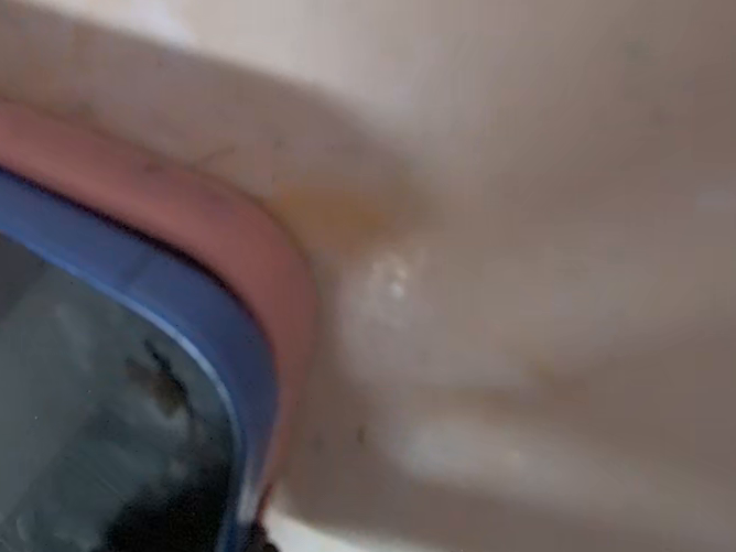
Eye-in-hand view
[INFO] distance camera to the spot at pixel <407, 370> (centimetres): 9
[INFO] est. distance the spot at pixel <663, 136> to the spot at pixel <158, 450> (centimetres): 5
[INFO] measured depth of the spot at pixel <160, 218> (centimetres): 7
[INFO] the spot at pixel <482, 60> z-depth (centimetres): 6
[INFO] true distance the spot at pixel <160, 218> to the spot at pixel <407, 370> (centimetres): 3
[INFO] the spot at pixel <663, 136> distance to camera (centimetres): 6
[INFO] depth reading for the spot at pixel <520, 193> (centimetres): 7
